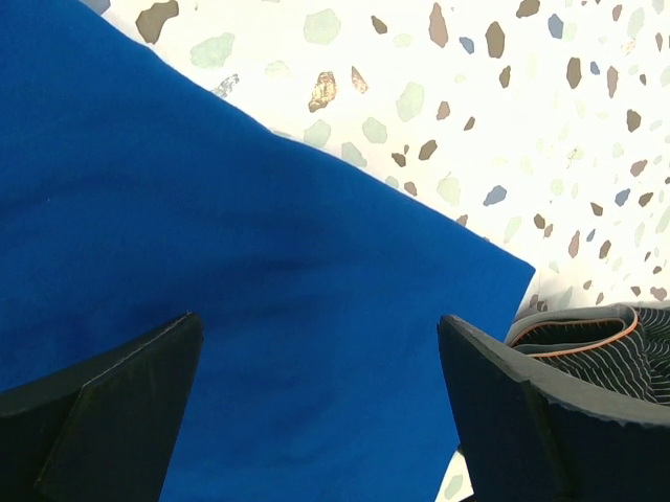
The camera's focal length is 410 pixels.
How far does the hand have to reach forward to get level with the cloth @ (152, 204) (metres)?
I'd say 0.042 m.
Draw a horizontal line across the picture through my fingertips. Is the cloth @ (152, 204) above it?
Yes.
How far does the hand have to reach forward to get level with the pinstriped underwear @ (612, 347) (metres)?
I'd say 0.055 m.
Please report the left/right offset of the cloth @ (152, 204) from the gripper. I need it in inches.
From here, 2.6 in to the left.
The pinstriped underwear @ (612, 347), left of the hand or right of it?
Going by the photo, right.
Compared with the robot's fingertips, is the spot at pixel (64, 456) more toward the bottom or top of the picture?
The spot at pixel (64, 456) is nearer the bottom of the picture than the robot's fingertips.
